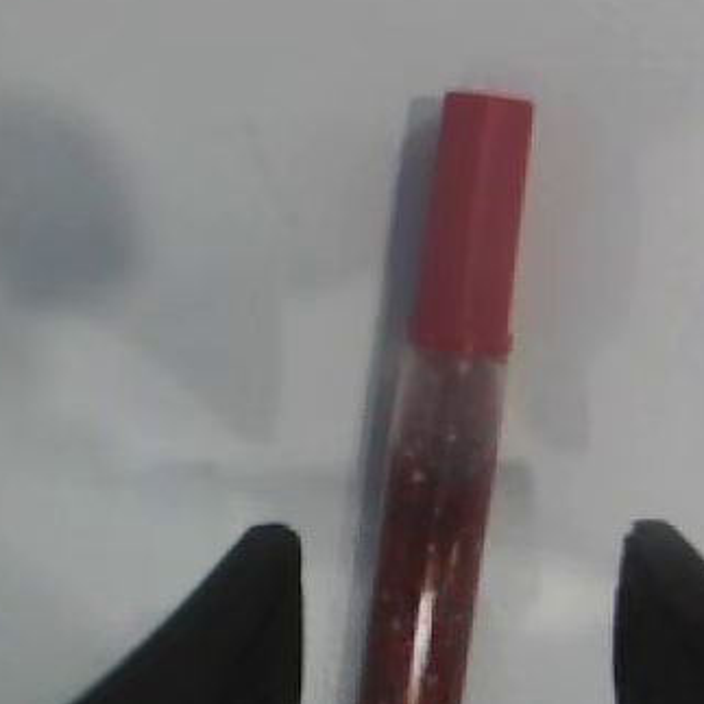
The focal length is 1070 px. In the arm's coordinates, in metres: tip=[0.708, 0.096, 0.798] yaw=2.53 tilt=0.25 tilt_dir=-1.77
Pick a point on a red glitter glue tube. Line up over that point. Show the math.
Red glitter glue tube: pixel (443, 484)
Spot straight below the gripper: (472, 535)
Offset right in the picture ≈ -0.004 m
Offset up in the picture ≈ 0.007 m
Picture right, in the arm's axes = (cos(yaw), sin(yaw)) = (cos(2.53), sin(2.53)) = (-0.819, 0.574)
Picture up, in the arm's axes = (-sin(yaw), cos(yaw)) = (-0.574, -0.819)
Move = offset right * picture right + offset up * picture up = -0.004 * (-0.819, 0.574) + 0.007 * (-0.574, -0.819) = (-0.001, -0.008) m
Target = tip + move = (0.708, 0.096) + (-0.001, -0.008) = (0.707, 0.088) m
Distance to move = sqrt((-0.001)^2 + (-0.008)^2) = 0.008 m
Lined up before the move (within 0.02 m)? 0.008 < 0.02, so yes
